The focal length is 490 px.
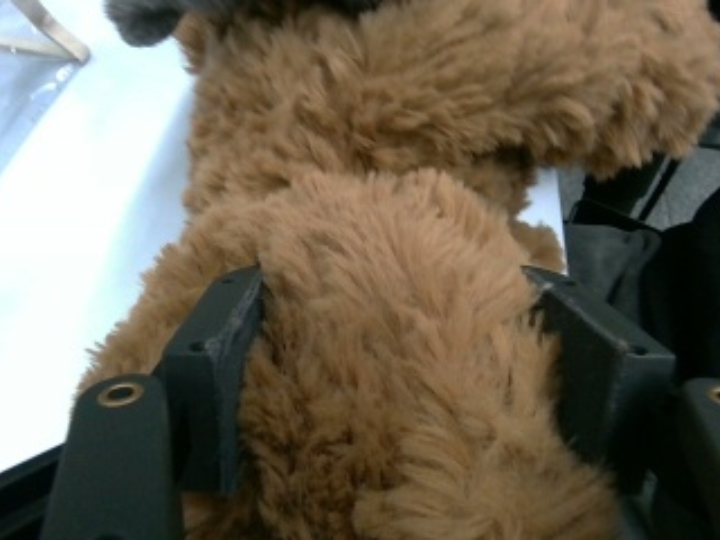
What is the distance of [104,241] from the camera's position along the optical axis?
0.729 ft

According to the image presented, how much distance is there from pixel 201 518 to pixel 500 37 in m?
0.14

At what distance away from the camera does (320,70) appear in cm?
15.2

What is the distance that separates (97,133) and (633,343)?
26.7 cm

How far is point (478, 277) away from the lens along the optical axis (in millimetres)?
93

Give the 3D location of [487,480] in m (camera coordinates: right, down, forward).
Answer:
(0.019, 0.031, 0.073)

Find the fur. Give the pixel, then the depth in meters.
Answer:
(401, 338), 0.085 meters

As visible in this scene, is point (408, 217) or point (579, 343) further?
point (408, 217)

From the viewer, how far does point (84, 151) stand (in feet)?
0.81

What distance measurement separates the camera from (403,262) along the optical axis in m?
0.09

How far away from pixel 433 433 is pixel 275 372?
2.9 cm

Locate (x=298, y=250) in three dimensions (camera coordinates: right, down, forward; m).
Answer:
(-0.012, -0.004, 0.098)

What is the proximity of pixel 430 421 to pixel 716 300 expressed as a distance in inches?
10.91

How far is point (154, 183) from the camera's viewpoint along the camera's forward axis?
240 mm

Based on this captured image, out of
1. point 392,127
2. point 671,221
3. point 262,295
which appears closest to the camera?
point 262,295

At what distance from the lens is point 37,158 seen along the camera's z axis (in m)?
0.24

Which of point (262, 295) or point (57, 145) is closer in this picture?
point (262, 295)

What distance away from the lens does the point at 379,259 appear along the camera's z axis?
0.09 metres
